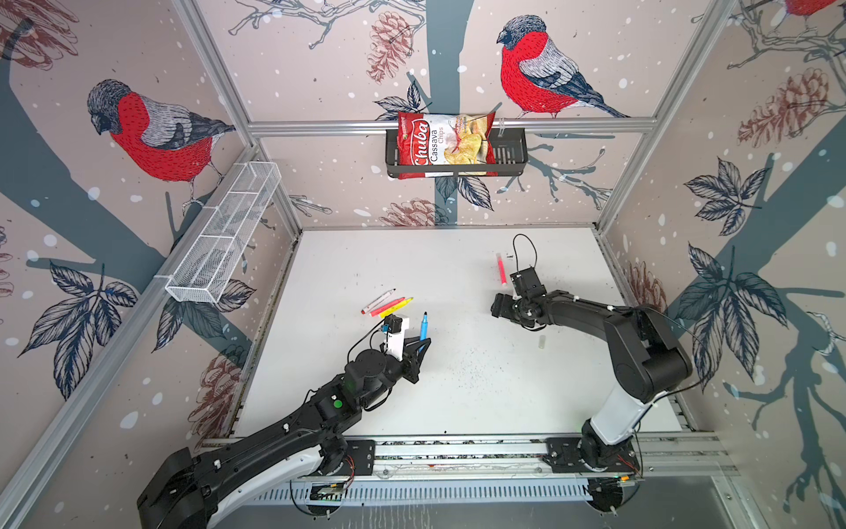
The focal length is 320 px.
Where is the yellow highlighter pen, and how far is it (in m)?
(397, 307), 1.000 m
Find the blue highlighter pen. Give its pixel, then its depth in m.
(424, 333), 0.747 m
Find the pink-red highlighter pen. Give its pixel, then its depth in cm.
(501, 265), 112.6 cm
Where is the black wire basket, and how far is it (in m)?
(511, 146), 0.963 m
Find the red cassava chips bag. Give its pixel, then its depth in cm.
(424, 138), 88.6 cm
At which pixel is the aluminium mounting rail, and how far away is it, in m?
(661, 456), 0.759 m
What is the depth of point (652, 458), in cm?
75.7
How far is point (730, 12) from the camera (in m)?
0.725
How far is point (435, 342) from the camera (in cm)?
94.4
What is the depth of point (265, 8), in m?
0.749
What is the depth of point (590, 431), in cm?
66.8
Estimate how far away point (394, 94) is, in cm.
91.0
